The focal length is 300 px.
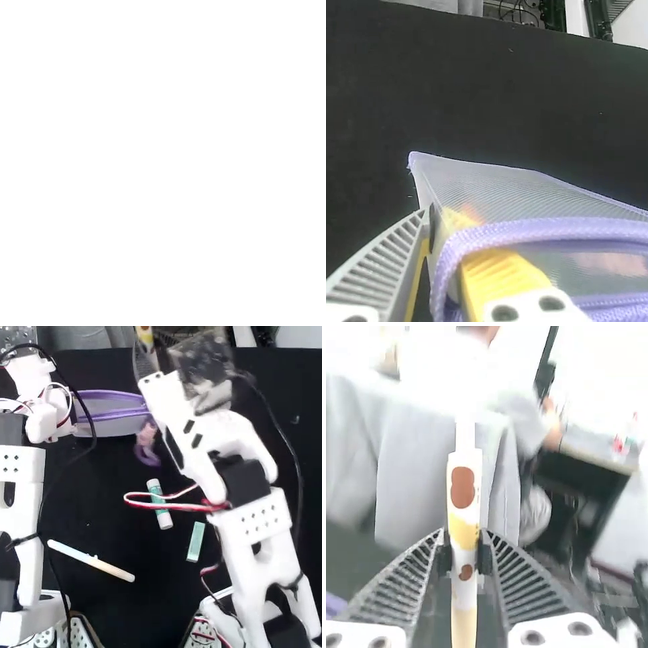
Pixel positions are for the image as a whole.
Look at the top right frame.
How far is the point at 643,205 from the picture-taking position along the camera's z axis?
0.34 m

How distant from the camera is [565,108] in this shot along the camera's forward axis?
0.35 meters

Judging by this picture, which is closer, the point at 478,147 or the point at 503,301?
the point at 503,301

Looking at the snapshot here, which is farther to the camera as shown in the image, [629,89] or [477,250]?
[629,89]

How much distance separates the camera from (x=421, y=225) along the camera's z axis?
4.54 inches

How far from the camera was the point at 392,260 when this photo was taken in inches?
3.67

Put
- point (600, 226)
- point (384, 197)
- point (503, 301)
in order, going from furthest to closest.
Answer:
point (384, 197) → point (600, 226) → point (503, 301)

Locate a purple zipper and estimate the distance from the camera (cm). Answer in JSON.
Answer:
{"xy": [534, 230], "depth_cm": 10.7}

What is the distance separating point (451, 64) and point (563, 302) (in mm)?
301

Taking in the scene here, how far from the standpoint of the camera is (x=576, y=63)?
37.0 cm

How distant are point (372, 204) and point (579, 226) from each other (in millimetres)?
218

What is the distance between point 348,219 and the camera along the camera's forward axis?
273 mm

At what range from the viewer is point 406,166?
29.7 cm

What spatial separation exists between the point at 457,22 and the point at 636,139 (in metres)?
0.24

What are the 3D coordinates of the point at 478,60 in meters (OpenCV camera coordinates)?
(-0.010, -0.113, 0.342)

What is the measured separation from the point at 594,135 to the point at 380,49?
25.2 cm

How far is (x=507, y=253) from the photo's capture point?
3.87 inches

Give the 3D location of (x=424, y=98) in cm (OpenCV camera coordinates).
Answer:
(-6.5, -6.5, 31.7)
